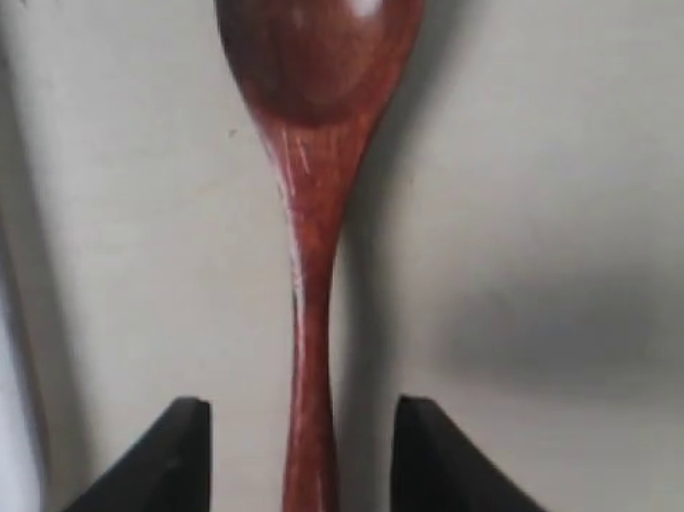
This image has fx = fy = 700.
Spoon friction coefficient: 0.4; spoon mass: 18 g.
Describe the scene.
A glossy reddish-brown spoon lies on a pale surface, with its bowl at the top of the view and its handle running down. Two dark gripper fingers show at the bottom, on either side of the handle. Part of a whitish object is visible along the left edge, and soft shadows fall on the surface.
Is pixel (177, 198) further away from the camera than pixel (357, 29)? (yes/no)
Yes.
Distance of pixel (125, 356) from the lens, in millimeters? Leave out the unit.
166
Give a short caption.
Reddish-brown spoon between gripper fingers
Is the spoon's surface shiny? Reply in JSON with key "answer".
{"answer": "yes"}
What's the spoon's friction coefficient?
0.4
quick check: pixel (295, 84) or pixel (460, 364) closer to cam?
pixel (295, 84)
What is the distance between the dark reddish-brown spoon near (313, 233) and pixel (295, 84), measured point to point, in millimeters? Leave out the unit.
30
